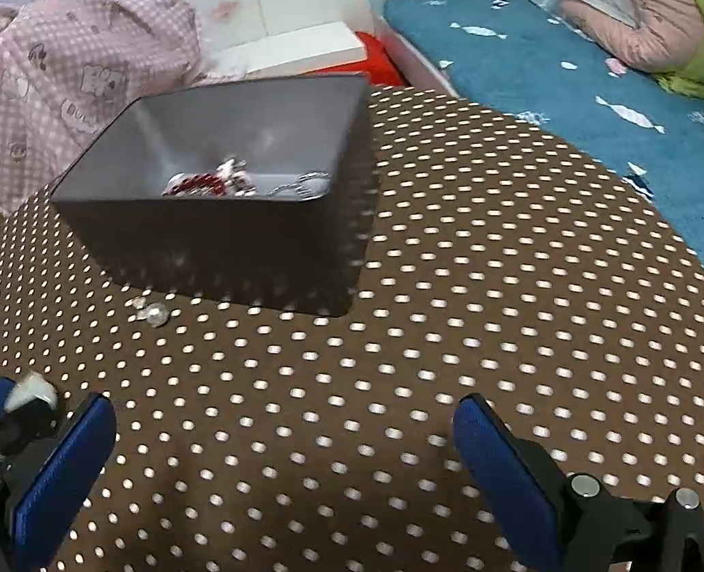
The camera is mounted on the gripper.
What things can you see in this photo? I can see an open box with jewelry in it, a spotted cloth, a checked cloth, a patterned sheet with fish on it, and two gripper fingers.
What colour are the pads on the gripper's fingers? Dark blue
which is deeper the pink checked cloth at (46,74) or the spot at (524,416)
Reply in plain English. The pink checked cloth at (46,74), by depth.
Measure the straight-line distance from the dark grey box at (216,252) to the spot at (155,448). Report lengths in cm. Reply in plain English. Just about 9 cm.
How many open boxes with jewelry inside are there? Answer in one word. One
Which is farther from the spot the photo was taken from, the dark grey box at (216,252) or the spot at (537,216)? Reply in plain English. The spot at (537,216) is more distant.
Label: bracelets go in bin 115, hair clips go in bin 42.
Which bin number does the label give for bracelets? The label says bracelets go in bin 115.
